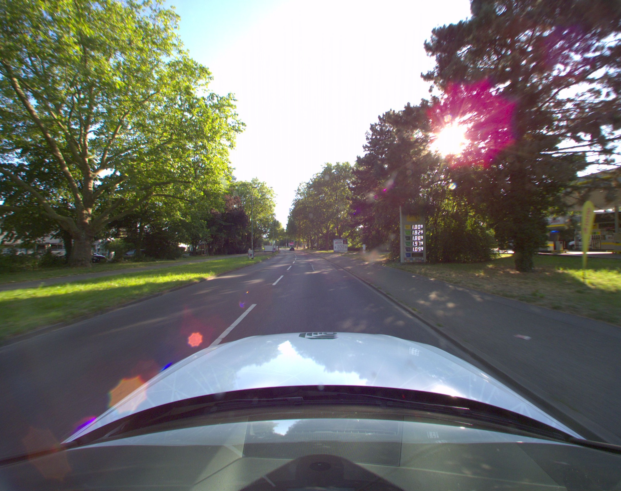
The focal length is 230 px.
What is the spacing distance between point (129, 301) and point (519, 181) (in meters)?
14.9

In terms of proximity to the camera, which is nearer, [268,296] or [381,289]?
[268,296]

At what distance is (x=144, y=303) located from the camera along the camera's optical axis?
6569 millimetres

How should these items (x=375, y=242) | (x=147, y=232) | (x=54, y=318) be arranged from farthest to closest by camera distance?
1. (x=375, y=242)
2. (x=147, y=232)
3. (x=54, y=318)

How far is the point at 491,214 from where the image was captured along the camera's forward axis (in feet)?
37.1

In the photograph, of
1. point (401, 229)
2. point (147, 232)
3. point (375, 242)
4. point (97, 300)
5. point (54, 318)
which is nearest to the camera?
point (54, 318)

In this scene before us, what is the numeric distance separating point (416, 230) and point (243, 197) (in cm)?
4860

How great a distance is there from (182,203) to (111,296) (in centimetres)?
1887

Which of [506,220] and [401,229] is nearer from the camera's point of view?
[506,220]

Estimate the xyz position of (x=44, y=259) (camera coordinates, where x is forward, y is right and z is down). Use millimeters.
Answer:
(17157, -19970, 1142)

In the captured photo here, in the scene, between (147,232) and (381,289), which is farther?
(147,232)

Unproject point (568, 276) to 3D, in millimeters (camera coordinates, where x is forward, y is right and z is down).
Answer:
(8392, 9149, 1140)

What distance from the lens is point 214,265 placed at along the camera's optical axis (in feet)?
61.1

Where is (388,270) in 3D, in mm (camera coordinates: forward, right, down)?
(13750, 4382, 1523)

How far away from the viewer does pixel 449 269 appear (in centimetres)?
1194

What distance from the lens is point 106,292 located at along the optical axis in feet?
24.9

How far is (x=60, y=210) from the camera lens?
17.1 metres

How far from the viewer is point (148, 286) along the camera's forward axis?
8545 millimetres

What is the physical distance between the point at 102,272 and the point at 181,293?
11.7 m

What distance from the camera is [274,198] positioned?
227ft

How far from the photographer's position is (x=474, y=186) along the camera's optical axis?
1394 cm

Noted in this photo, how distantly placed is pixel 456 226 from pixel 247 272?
14152mm

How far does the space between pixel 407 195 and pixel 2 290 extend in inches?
733
